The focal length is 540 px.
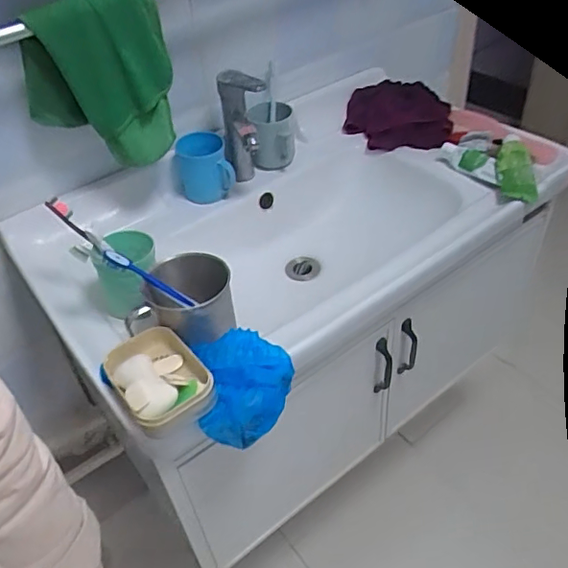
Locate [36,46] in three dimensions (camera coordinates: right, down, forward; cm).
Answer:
(-29.2, -28.1, 63.9)

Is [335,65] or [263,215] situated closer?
[263,215]

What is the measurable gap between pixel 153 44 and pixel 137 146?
0.433ft

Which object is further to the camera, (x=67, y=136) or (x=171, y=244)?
(x=171, y=244)

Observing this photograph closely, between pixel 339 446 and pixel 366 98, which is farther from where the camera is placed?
pixel 366 98

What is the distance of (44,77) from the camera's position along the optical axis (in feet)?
2.198

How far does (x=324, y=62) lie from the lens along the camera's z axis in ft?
3.347

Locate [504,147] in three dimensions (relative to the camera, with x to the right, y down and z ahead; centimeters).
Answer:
(35.2, -21.8, 86.2)

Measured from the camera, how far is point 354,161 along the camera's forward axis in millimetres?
962

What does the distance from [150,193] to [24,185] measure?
19.4 centimetres

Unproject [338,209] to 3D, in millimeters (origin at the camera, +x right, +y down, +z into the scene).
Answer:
(97, -133, 963)

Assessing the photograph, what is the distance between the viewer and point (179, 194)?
91.4 centimetres

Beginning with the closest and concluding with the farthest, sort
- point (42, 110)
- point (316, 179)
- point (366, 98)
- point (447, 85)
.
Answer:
1. point (42, 110)
2. point (316, 179)
3. point (366, 98)
4. point (447, 85)

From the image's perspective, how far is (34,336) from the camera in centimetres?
99.4

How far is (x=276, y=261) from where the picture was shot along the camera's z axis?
3.092 ft

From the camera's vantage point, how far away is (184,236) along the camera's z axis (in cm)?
86.3

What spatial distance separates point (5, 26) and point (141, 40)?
160mm

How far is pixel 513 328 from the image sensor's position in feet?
3.503

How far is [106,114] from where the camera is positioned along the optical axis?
688mm

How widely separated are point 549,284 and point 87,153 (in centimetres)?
86.9

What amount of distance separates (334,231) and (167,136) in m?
0.335

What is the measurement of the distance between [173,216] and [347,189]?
314 millimetres

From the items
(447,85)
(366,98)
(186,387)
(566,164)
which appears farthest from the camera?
(447,85)
